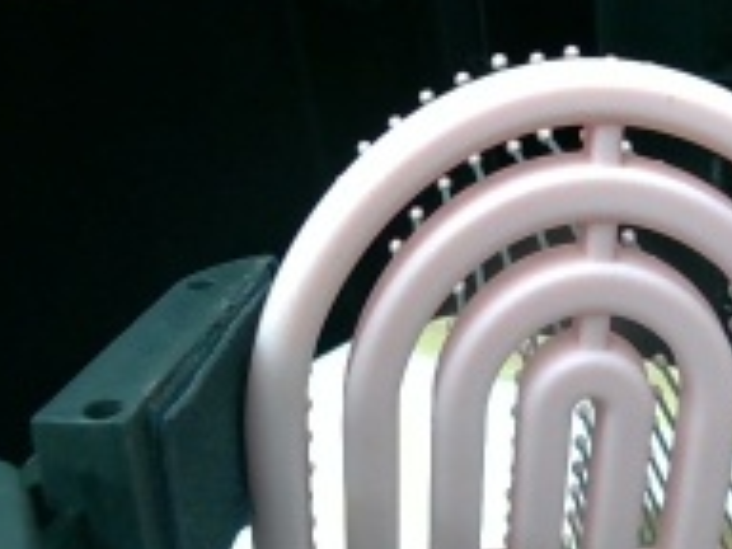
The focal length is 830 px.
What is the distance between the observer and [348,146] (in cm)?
152.9

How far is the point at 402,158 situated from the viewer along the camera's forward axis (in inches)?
3.33

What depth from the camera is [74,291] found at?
122.4 centimetres

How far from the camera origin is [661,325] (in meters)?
0.085

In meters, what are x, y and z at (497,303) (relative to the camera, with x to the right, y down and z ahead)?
(0.014, 0.003, 0.087)

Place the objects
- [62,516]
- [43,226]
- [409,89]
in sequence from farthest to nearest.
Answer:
1. [409,89]
2. [43,226]
3. [62,516]

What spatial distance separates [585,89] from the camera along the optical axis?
81 millimetres

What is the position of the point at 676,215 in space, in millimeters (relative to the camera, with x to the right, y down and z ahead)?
(32, -6, 83)

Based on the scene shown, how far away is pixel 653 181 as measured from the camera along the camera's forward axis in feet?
0.270

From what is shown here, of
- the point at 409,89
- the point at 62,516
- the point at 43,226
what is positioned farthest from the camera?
the point at 409,89

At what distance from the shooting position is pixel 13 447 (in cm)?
120.3

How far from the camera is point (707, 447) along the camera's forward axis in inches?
3.38

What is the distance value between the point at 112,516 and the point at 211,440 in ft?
0.040

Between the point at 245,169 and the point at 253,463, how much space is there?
1.323m

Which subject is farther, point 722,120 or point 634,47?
point 634,47

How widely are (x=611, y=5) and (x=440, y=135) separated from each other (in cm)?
144.5

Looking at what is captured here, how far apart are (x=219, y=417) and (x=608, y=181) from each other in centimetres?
4.5

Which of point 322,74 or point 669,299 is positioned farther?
point 322,74

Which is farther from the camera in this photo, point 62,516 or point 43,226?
point 43,226

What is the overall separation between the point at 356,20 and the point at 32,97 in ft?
1.898

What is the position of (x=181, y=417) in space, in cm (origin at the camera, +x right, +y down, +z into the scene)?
(-1.6, 1.3, 7.6)

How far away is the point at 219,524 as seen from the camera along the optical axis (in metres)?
0.085

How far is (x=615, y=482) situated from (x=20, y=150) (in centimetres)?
116.3
